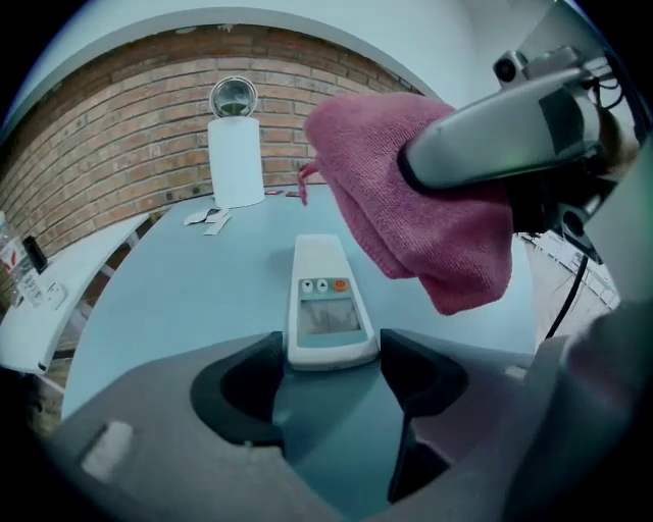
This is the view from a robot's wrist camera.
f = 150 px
Q: Distance, the remote control near <327, 307> to the point at <329, 310>? In mm, please.
A: 3
Q: Answer this for the image: the point at <403, 255> closer to the camera than the remote control near <327, 307>?
A: yes
Q: How far is it from the point at <367, 377> over to the point at <338, 231>? In mm, please.
A: 212
Q: What's the distance from my viewpoint to the point at <442, 191>? In mm, please.
A: 64
Q: I'd like the distance from the camera to the point at <337, 325>. In mm, please.
A: 97
